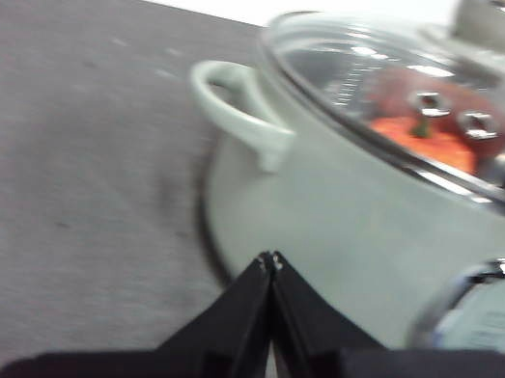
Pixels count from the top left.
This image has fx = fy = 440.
The gripper tips — how far from the orange pumpkin located at column 429, row 141 in centimeters? Number only.
19.8
Along the approach vector, what's the offset from the TCP to the steamer located at column 341, row 226 in centimeters? Number only.
6.3
do i go right to grab the steamer located at column 341, row 226? (Y/N)
Y.
